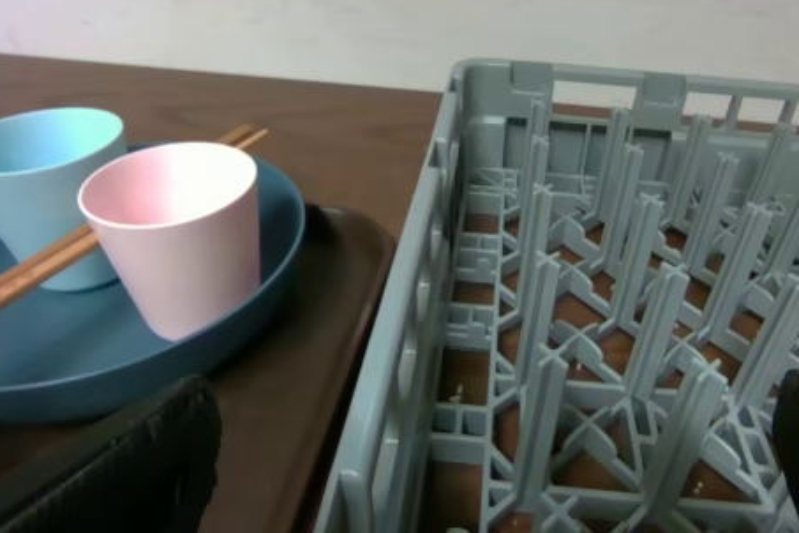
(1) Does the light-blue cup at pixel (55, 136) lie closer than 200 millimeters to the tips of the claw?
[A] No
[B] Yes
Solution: A
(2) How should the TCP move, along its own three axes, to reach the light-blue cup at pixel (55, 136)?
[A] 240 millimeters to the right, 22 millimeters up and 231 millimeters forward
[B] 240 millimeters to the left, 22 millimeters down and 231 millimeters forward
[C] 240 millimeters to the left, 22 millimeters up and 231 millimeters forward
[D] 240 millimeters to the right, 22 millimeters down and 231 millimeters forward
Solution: B
